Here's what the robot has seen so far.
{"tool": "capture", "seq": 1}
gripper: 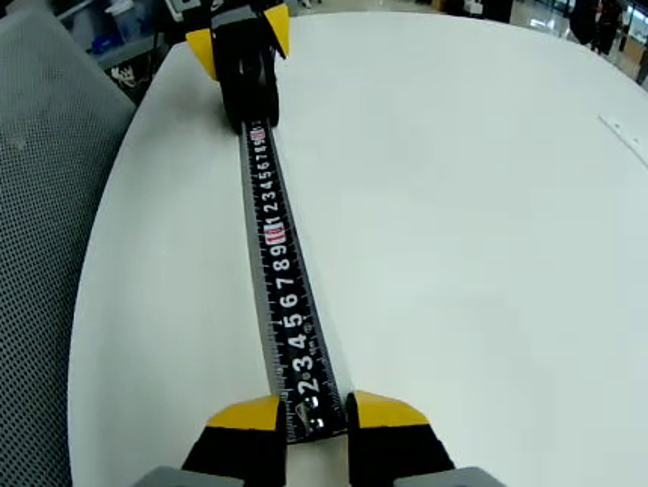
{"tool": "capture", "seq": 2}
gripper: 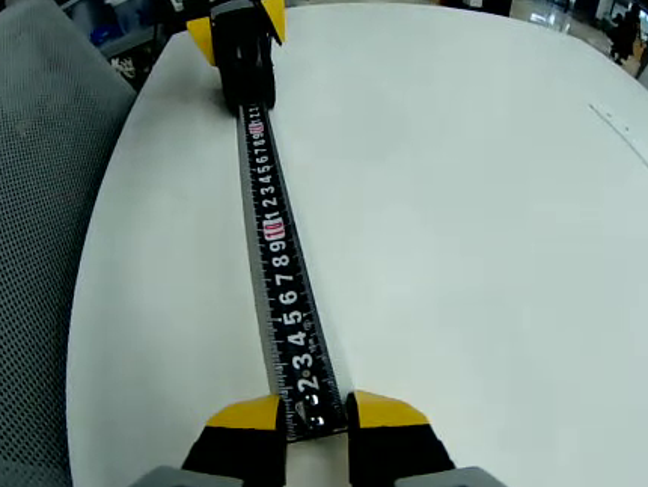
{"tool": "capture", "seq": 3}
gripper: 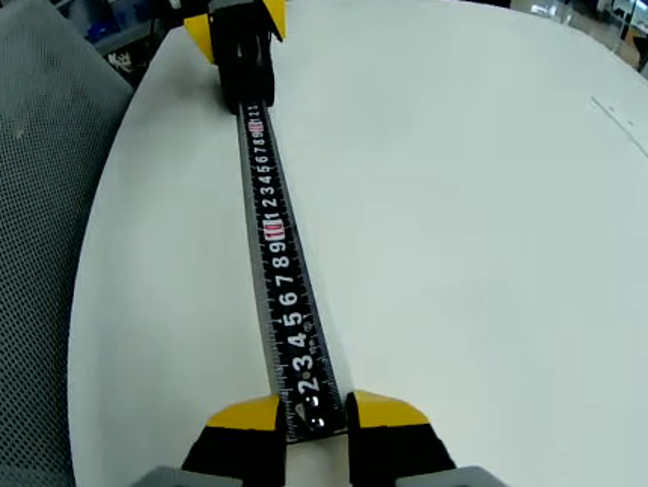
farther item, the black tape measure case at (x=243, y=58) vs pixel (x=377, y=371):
black tape measure case at (x=243, y=58)
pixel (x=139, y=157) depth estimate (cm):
22.7
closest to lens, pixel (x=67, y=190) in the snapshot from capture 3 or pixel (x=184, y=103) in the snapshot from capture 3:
pixel (x=67, y=190) in the snapshot from capture 3
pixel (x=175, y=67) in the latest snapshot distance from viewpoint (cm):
33.3
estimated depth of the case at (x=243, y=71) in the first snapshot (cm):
20.8
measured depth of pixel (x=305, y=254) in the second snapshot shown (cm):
17.1
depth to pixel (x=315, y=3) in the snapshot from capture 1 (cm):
324.5
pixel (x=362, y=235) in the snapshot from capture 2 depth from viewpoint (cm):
17.7
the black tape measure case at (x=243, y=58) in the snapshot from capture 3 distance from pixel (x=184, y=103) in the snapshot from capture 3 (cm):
9.6
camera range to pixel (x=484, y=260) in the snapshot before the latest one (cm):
16.5
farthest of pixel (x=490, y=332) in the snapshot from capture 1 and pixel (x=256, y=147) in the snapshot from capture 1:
pixel (x=256, y=147) in the snapshot from capture 1
